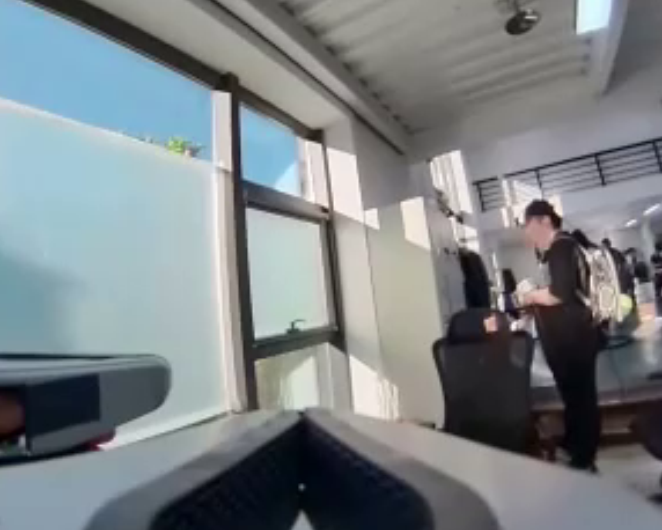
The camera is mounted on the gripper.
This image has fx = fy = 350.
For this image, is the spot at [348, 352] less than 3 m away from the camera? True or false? True.
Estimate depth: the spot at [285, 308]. 1.96 m.
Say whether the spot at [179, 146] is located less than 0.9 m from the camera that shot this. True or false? False.
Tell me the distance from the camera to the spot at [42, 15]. 0.90 m.
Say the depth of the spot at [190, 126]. 1.55 m.
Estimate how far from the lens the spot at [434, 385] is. 1.96 m.
